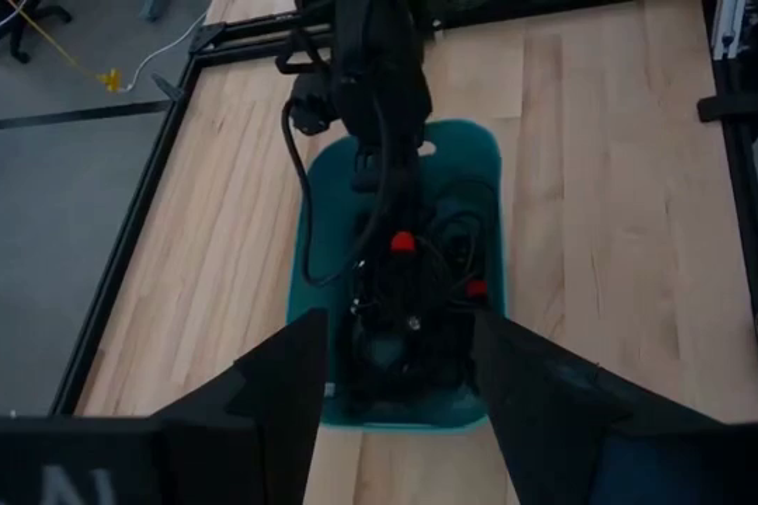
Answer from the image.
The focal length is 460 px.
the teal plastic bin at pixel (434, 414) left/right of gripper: right
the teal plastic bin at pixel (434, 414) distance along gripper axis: 228 mm
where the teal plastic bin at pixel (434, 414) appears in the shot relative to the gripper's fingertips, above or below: below
